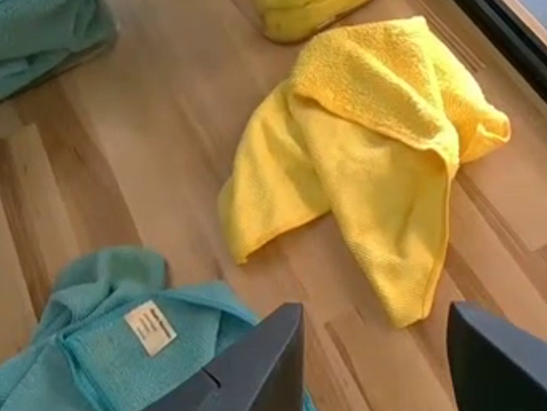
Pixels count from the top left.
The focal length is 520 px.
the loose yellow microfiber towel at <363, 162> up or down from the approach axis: down
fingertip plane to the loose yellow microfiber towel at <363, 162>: 26.7 centimeters
